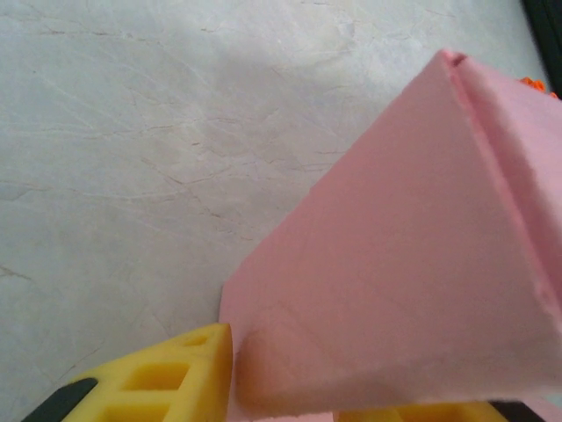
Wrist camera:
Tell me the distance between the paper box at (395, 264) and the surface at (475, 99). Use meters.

0.025 meters.

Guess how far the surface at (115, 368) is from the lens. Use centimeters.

6.7 centimeters.

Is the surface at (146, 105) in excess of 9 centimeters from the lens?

Yes.

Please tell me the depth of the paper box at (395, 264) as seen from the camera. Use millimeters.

50 millimeters.

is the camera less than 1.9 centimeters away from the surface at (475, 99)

No.

